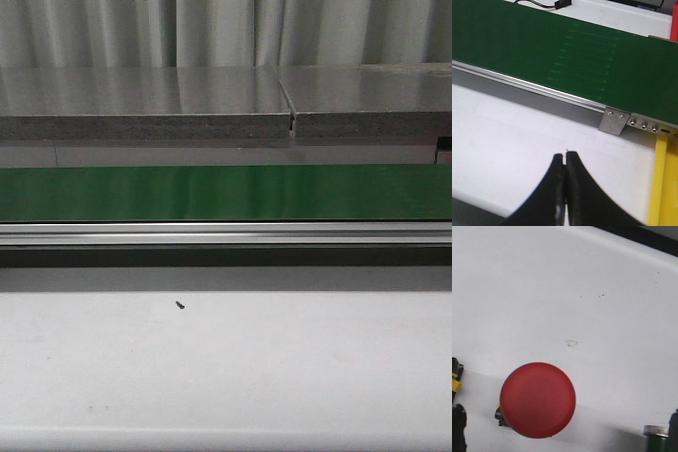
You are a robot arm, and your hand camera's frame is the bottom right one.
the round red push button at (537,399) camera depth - 14.9 cm
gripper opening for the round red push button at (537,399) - 3.9 cm
